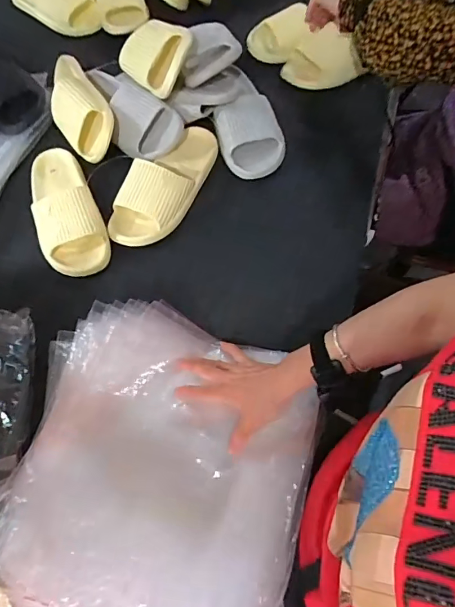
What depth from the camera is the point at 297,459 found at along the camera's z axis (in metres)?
0.530

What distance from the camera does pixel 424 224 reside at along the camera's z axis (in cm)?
101.1

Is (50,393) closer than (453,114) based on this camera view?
Yes

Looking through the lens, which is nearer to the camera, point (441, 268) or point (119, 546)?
point (119, 546)

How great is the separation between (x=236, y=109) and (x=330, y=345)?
48.8 centimetres

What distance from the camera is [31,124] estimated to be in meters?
0.850

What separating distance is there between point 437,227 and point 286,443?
0.690 meters

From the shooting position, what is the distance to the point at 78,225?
0.701 m

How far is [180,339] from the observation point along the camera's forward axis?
0.601m

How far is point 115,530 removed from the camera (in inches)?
19.75

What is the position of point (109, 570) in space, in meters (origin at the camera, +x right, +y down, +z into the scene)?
(-0.133, 0.301, 0.480)

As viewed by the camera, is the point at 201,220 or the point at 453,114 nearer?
the point at 201,220

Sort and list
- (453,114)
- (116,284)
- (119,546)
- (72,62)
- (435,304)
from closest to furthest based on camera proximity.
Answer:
(435,304) → (119,546) → (116,284) → (72,62) → (453,114)

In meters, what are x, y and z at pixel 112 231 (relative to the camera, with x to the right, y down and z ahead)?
(-0.200, -0.123, 0.767)

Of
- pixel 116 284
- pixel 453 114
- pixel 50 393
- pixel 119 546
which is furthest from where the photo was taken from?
pixel 453 114

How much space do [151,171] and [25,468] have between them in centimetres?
47.8

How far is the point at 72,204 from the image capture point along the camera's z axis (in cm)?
70.1

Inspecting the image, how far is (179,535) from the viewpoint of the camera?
49.6cm

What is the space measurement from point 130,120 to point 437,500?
747mm

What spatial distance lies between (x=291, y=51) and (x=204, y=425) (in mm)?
767

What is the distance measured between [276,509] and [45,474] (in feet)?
0.910

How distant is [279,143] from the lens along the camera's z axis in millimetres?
806

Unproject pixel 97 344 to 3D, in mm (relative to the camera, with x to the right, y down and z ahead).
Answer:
(-165, 52, 554)
